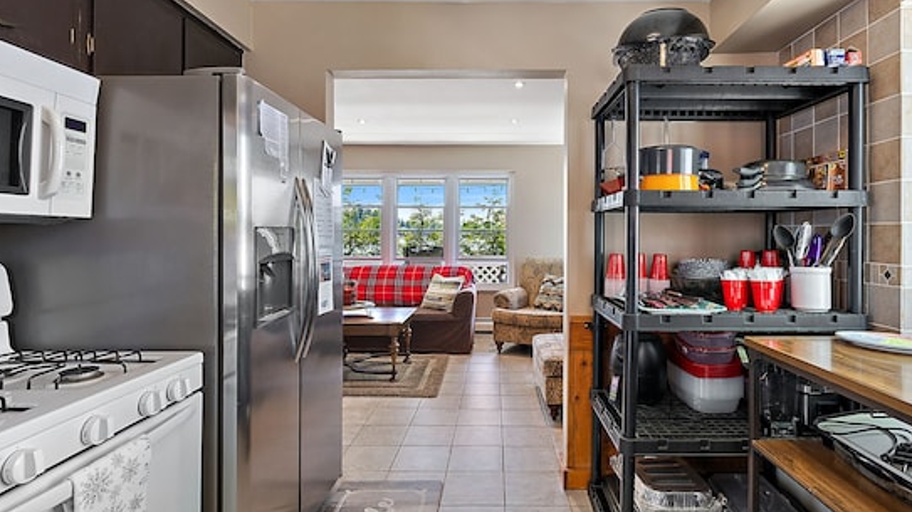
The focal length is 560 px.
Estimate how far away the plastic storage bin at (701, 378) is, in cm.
232.0
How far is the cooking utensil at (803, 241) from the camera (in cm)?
211.7
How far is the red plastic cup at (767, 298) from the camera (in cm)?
210.0
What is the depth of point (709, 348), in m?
2.29
